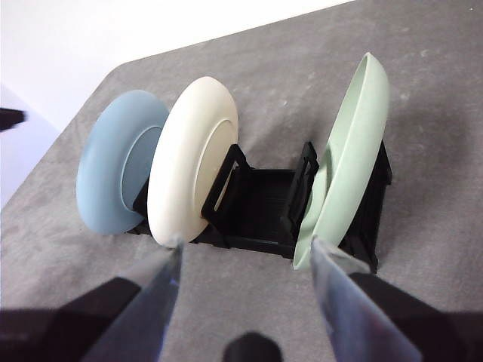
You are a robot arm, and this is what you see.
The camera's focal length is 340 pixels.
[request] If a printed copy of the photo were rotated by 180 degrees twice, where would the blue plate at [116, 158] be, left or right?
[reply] Left
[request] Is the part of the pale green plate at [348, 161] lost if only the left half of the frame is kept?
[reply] Yes
